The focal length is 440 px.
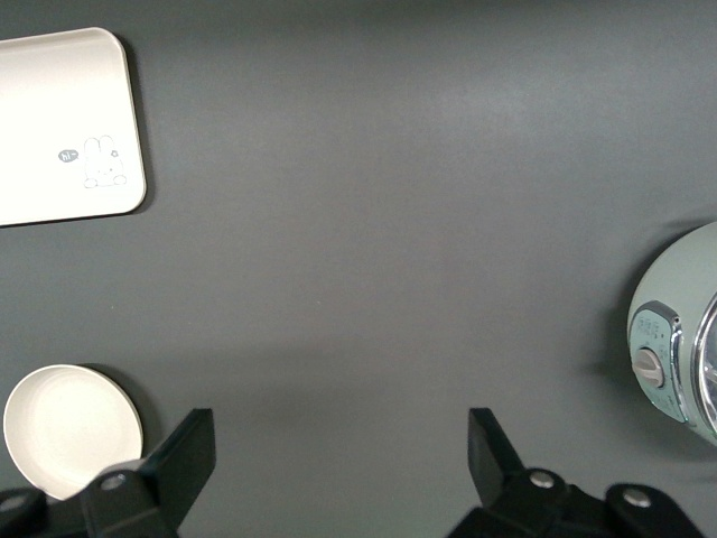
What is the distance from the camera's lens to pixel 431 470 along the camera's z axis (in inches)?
22.29

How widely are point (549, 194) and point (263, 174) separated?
341 mm

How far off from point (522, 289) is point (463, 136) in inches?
7.70

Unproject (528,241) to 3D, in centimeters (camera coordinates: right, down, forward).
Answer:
(19.8, -3.5, 51.3)

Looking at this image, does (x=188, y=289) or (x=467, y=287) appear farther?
(x=188, y=289)

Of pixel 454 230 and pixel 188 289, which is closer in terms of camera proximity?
pixel 454 230

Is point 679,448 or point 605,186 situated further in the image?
point 679,448

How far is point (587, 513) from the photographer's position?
0.099 meters

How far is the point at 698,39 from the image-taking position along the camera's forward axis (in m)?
0.465

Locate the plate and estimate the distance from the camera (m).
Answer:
[73, 429], 0.606 m

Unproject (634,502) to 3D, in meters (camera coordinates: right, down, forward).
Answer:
(0.060, 0.051, 0.094)

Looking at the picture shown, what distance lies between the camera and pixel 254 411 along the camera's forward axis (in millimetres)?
579

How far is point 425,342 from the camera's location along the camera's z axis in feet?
1.780

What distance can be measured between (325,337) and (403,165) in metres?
0.235

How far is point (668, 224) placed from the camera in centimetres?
49.4

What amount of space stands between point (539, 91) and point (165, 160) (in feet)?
1.498

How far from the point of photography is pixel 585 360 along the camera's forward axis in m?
0.526

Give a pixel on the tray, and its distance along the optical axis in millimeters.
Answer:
(68,124), 545 millimeters

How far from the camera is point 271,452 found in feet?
1.921
